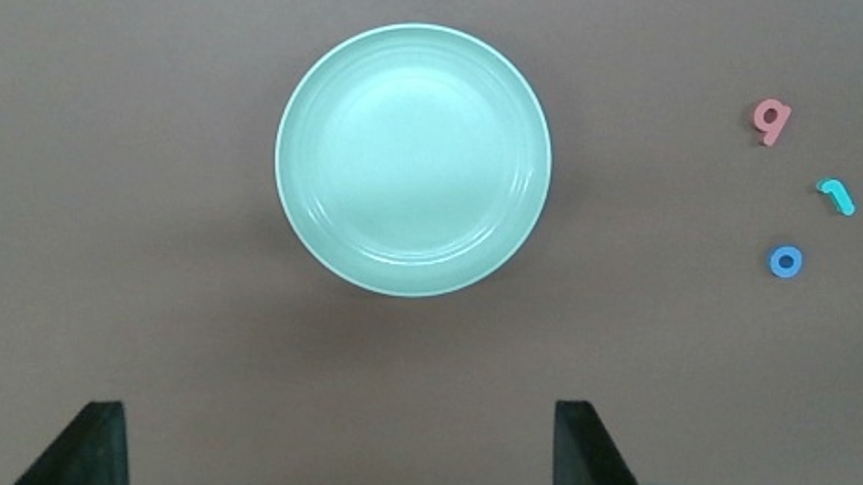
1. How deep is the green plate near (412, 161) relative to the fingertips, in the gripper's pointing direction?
38.0 centimetres
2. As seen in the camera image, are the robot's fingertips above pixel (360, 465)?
Yes
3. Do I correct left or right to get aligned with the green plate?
Right
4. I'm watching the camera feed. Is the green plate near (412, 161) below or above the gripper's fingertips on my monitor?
Above
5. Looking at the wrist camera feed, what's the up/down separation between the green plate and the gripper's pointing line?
Up by 1.5 centimetres
